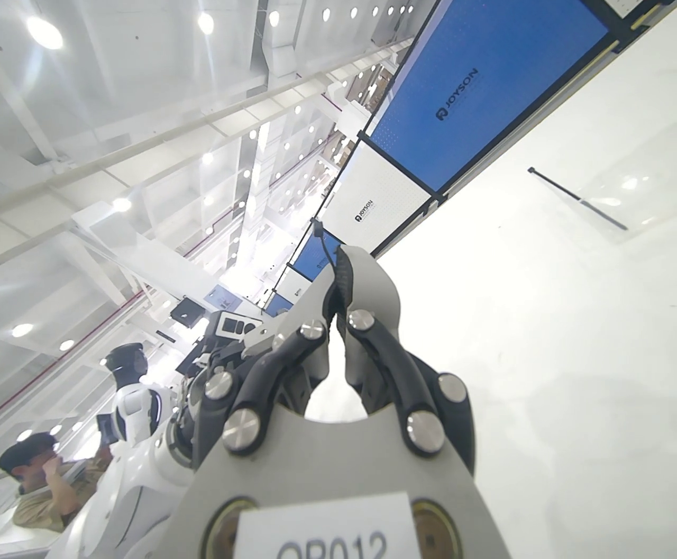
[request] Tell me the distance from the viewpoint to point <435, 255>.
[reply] 0.40 metres.
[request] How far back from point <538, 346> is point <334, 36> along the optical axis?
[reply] 7.94 metres.
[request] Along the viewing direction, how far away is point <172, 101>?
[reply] 5.88 metres.
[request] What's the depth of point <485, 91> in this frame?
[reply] 1.78 metres.
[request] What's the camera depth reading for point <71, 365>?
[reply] 6.65 metres.
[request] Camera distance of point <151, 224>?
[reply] 6.41 metres.
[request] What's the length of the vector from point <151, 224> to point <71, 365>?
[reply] 4.76 metres.
